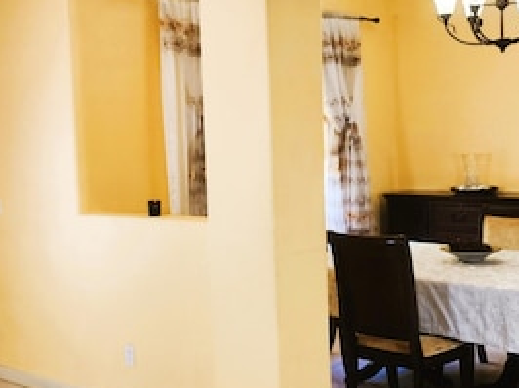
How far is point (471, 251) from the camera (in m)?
4.221
